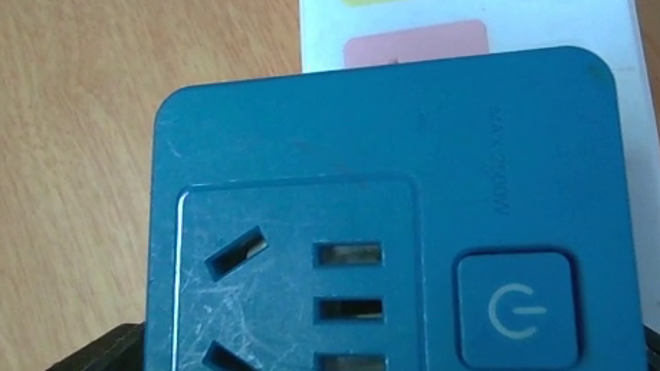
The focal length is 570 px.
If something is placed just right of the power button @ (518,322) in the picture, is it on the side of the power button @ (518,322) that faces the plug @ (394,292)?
no
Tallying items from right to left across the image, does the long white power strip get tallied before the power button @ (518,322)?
no
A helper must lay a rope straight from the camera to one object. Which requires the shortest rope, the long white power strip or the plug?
the plug
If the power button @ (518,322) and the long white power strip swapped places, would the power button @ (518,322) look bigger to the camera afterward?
no
